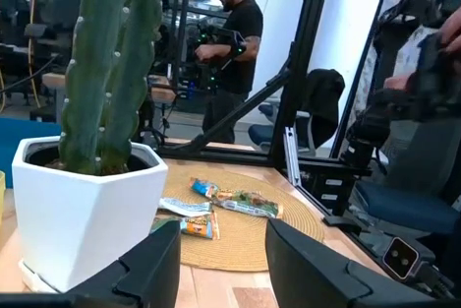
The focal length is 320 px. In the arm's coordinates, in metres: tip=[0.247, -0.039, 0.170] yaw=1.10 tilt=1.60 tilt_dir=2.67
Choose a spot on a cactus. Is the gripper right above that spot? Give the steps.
Cactus: at (110, 64)
Going straight down, the gripper lands: below the picture
Offset right in the picture ~ -0.088 m
Offset up in the picture ~ 0.175 m
Picture right, in the arm's axes = (cos(yaw), sin(yaw)) = (cos(1.10), sin(1.10)) = (0.454, 0.891)
Picture up, in the arm's axes = (-sin(yaw), cos(yaw)) = (-0.891, 0.454)
Move = offset right * picture right + offset up * picture up = -0.088 * (0.454, 0.891) + 0.175 * (-0.891, 0.454) = (-0.196, 0.001) m
Goal = tip + move = (0.247, -0.039) + (-0.196, 0.001) = (0.051, -0.038) m
Distance to move = sqrt((-0.196)**2 + 0.001**2) = 0.196 m
Lined up (within 0.02 m)? 0.196 >= 0.02, so no
